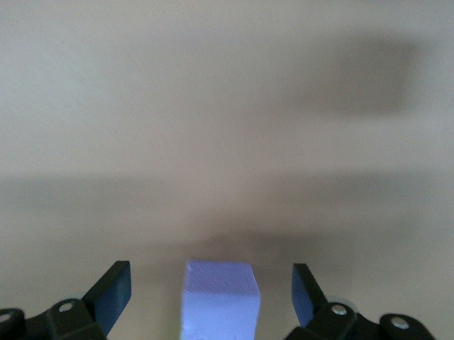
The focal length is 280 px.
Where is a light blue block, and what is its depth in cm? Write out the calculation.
Position in the image: (221, 294)
Opposite edges: (182, 299), (259, 302)
Size in pixels = √((259 - 182)² + (302 - 299)²) = 77 px
Actual size ≈ 5.7 cm
Distance = focal length × actual size / size in pixels = 280 × 5.7 / 77 = 20.7 cm
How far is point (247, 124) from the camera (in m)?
0.246
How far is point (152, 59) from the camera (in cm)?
23.2
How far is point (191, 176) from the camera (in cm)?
25.0
